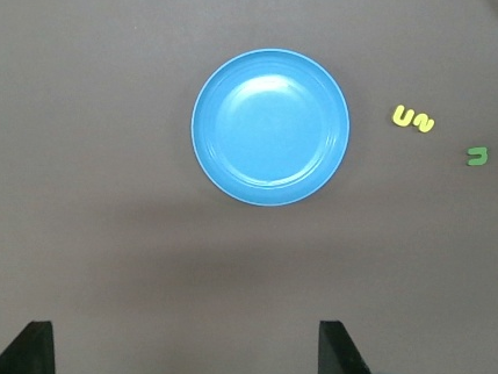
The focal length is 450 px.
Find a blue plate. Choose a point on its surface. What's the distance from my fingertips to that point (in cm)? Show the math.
Where the fingertips would meet: at (187, 330), depth ≈ 16.4 cm
Blue plate: at (271, 115), depth ≈ 57.7 cm
Forward = object depth - fingertip depth = 57.7 - 16.4 = 41.3 cm
Right of the fingertips ≈ 8.1 cm
Down from the fingertips ≈ -12.0 cm
Straight-line distance = √(forward² + right² + down²) = √(41.3² + 8.1² + (-12.0)²) = 43.8 cm
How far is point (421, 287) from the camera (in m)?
0.611
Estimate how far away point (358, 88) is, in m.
0.574
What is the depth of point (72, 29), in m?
0.576
